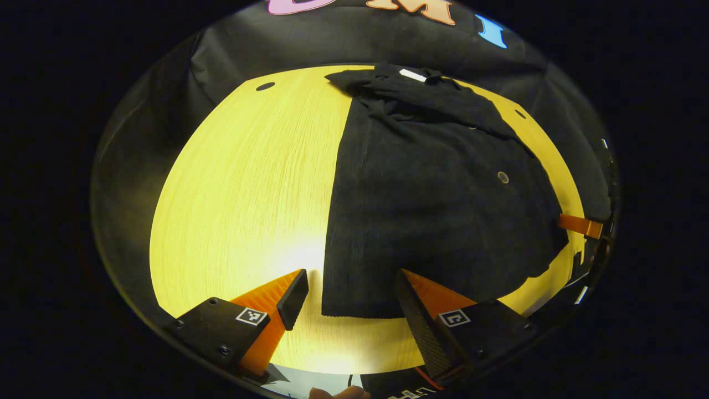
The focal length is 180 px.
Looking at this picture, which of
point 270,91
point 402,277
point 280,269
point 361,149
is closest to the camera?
point 402,277

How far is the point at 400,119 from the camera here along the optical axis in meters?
0.202

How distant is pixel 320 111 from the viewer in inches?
8.77

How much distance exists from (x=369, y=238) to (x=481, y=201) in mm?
125

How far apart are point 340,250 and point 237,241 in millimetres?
103

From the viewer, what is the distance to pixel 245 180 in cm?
16.8

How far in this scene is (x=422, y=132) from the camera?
0.190m

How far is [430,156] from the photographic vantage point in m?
0.173

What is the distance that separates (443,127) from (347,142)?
130 millimetres

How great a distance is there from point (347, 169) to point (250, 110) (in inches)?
9.91

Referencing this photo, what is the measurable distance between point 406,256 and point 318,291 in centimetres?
7.9

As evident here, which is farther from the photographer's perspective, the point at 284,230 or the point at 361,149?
the point at 361,149

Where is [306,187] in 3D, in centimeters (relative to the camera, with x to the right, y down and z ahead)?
(-4.6, -1.6, 16.3)

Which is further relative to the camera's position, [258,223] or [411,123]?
[411,123]

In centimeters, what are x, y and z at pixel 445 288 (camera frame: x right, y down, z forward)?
(5.9, 6.4, 9.0)

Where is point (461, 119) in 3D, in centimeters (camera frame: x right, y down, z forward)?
(15.6, -13.6, 19.4)

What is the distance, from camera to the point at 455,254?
0.126 m

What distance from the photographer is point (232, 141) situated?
20.2 cm

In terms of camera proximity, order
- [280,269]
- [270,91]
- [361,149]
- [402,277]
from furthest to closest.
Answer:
[270,91], [361,149], [280,269], [402,277]

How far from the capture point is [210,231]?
0.142 meters

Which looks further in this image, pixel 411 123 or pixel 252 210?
pixel 411 123

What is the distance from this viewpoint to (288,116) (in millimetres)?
220

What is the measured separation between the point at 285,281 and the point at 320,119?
0.217 meters
